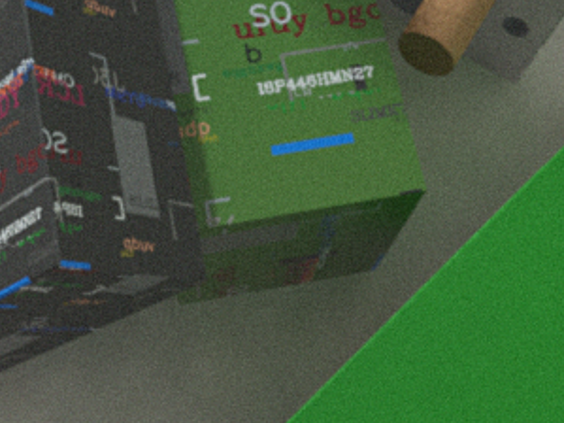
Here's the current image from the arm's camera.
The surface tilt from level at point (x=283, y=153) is 0°.
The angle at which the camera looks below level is 69°.
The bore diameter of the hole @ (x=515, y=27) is 0.008 m.
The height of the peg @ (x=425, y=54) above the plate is 0.031 m.
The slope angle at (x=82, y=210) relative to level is 46°.
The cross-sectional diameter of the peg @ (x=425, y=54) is 0.017 m.
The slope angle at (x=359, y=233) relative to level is 90°.
